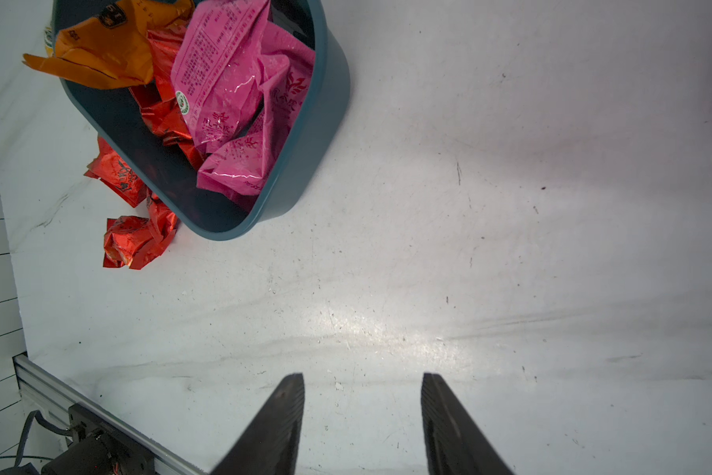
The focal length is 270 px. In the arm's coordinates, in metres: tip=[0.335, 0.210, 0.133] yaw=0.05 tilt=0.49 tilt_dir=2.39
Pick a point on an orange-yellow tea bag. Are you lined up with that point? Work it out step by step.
Orange-yellow tea bag: pixel (102, 52)
Where the gripper would land: (420, 292)
Offset right in the image ≈ -0.211 m
Offset up in the image ≈ 0.158 m
Image right, in the arm's axes = (cos(yaw), sin(yaw)) = (cos(0.05), sin(0.05)) = (0.999, 0.050)
Image up, in the arm's axes = (-sin(yaw), cos(yaw)) = (-0.050, 0.999)
Move = offset right × image right + offset up × image up = -0.211 × (0.999, 0.050) + 0.158 × (-0.050, 0.999) = (-0.219, 0.147) m
Target = tip + move = (0.335, 0.210) + (-0.219, 0.147) = (0.116, 0.357) m
Length of the move = √((-0.219)² + 0.147²) = 0.264 m
Lined up (within 0.02 m)? 0.264 ≥ 0.02, so no
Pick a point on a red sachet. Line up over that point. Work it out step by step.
Red sachet: pixel (107, 169)
Where the gripper would land: (420, 292)
Offset right in the image ≈ -0.295 m
Offset up in the image ≈ 0.091 m
Image right, in the arm's axes = (cos(yaw), sin(yaw)) = (cos(0.05), sin(0.05)) = (0.999, 0.050)
Image up, in the arm's axes = (-sin(yaw), cos(yaw)) = (-0.050, 0.999)
Move = offset right × image right + offset up × image up = -0.295 × (0.999, 0.050) + 0.091 × (-0.050, 0.999) = (-0.299, 0.076) m
Target = tip + move = (0.335, 0.210) + (-0.299, 0.076) = (0.036, 0.286) m
Length of the move = √((-0.299)² + 0.076²) = 0.309 m
Lined up already (within 0.02 m)? 0.309 ≥ 0.02, so no
